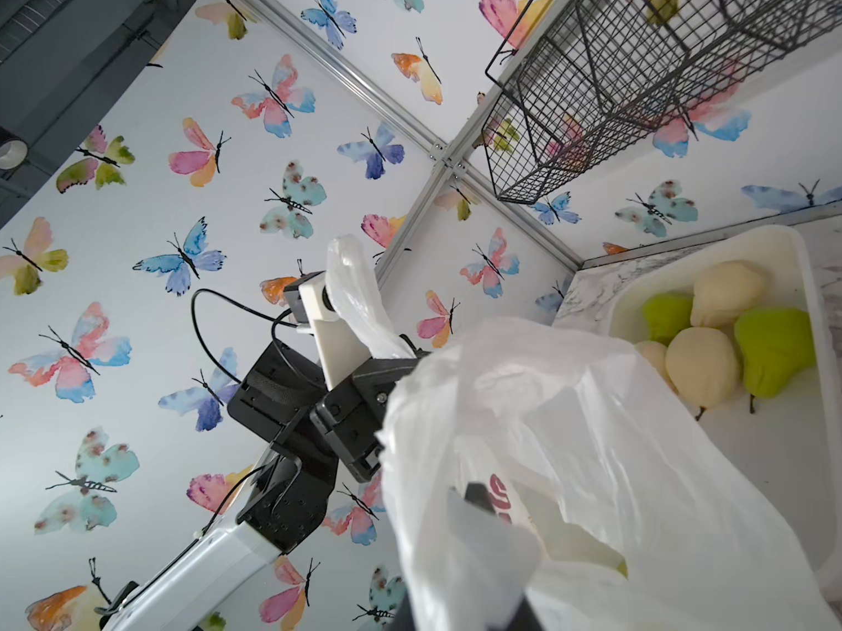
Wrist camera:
> Checking alignment with the white tray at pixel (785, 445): does the arm go left or right?
Right.
> How much more must the gripper move forward for its fingers to be level with the green pear at pixel (774, 333) (centimeters)? No need to be exact.
About 26 centimeters.
> How far from the camera would you say the white tray is (centimeters)? No need to be exact.
36 centimeters, roughly.
> how much left or right till im lined up with the green pear at pixel (774, 333)
Give it in centimeters. No need to be exact.
Approximately 32 centimeters right.
